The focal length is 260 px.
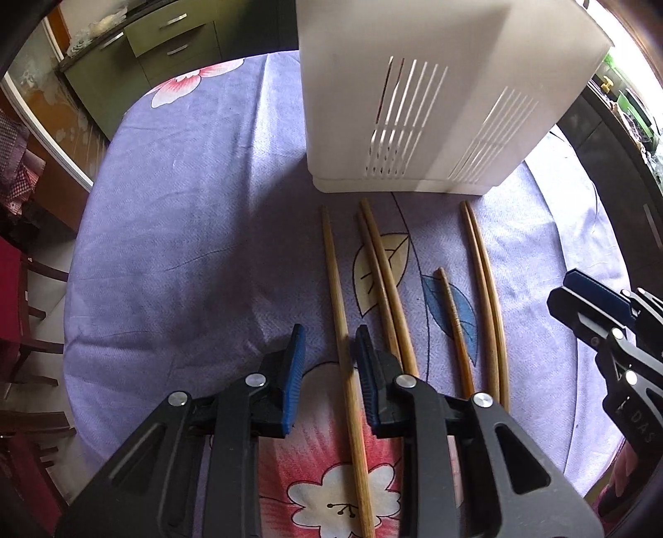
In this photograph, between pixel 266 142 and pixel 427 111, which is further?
pixel 266 142

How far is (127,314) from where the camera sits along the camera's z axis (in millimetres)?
127

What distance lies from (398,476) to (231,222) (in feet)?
0.598

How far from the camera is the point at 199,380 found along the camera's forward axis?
119 millimetres

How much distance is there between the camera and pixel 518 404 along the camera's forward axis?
0.117 m

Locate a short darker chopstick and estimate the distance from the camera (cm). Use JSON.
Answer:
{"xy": [453, 323], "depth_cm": 13.1}

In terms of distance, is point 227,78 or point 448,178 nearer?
point 448,178

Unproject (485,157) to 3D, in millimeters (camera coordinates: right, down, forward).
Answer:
(90, -65, 116)

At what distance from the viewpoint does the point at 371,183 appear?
0.145 metres

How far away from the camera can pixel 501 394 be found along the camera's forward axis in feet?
0.384

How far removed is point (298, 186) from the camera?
0.514ft

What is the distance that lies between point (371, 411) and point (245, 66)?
0.331 metres

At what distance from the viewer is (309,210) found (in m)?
0.151

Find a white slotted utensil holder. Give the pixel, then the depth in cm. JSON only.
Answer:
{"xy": [414, 103], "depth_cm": 8.5}

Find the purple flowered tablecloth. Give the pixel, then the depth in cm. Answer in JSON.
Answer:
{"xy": [186, 248], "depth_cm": 14.2}

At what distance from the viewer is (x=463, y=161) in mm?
122

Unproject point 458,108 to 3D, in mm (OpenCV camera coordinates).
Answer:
(57, -71, 85)

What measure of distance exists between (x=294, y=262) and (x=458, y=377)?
0.116 m

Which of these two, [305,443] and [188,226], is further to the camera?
[188,226]

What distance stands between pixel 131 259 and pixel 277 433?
0.154m
